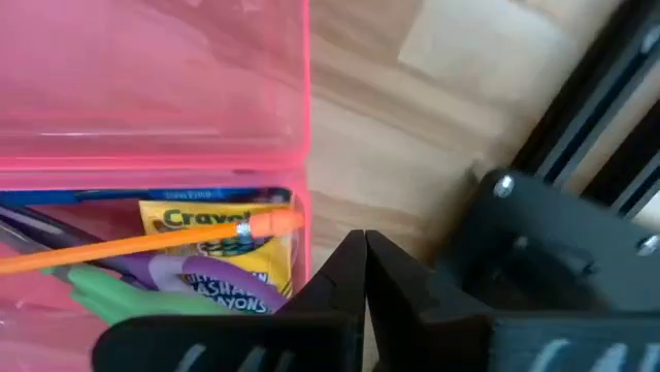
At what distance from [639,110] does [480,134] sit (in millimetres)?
82

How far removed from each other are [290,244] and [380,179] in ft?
0.205

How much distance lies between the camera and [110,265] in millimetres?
164

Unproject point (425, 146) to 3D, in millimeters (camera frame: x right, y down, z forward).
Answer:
(49, -22, 186)

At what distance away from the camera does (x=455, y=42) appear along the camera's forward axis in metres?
0.163

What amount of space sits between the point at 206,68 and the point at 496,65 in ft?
0.475

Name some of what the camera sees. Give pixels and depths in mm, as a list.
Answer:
- crayon box (223, 257): 165 mm
- orange pencil (135, 243): 155 mm

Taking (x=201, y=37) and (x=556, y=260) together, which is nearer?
(x=201, y=37)

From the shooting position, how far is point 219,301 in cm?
16.6

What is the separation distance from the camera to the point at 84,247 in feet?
0.506

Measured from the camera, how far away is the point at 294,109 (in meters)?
0.172

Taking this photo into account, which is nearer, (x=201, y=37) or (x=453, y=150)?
(x=201, y=37)

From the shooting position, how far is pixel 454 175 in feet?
0.639

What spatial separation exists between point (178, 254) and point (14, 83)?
0.368 feet

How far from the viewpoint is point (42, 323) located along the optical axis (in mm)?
218

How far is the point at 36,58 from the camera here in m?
0.154

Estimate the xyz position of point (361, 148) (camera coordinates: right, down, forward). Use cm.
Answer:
(1.4, -2.1, 18.4)
